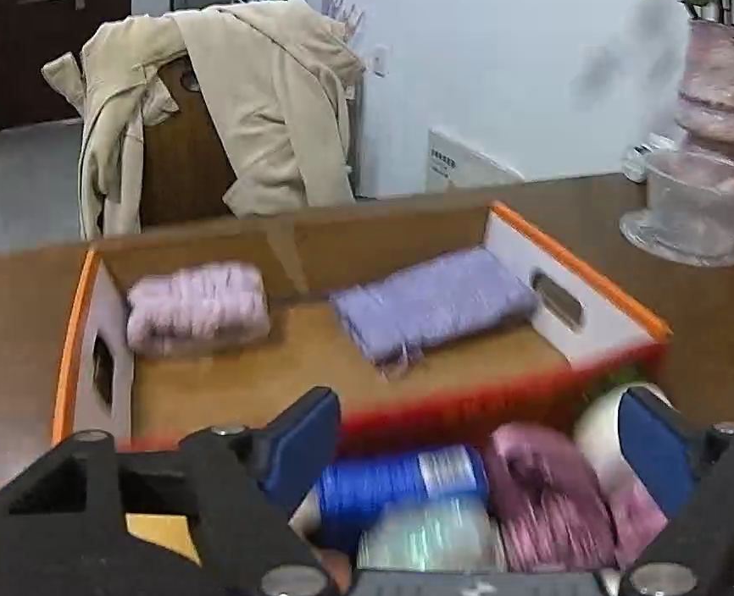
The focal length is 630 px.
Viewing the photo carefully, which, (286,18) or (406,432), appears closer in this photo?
(406,432)

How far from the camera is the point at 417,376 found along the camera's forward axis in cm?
42.7

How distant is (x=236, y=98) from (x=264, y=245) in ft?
2.346

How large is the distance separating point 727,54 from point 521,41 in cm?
64.8

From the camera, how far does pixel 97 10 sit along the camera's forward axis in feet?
12.920

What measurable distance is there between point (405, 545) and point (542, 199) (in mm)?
591

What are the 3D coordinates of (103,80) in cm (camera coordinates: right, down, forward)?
(-48.7, -37.1, 102.4)

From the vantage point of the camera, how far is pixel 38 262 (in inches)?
22.86

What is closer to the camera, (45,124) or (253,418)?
(253,418)

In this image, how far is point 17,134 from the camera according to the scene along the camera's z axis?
3990 mm

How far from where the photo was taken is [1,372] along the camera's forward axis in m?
0.419

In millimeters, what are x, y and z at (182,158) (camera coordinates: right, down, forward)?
(-346, -248, 1119)

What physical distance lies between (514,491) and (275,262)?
28.7cm

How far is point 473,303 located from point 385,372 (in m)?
0.085

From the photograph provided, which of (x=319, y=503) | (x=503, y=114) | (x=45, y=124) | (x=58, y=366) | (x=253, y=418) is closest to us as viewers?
(x=319, y=503)

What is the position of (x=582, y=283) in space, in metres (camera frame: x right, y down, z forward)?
(0.146, -0.009, 0.413)

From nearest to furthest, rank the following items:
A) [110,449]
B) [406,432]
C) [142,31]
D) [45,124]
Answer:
[110,449], [406,432], [142,31], [45,124]

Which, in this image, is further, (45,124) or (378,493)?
(45,124)

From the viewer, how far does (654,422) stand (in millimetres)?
119

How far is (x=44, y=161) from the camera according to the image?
3.411 metres

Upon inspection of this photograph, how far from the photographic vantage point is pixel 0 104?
12.983 feet

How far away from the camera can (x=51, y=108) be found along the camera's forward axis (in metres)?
4.109

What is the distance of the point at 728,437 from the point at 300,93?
1.123 meters
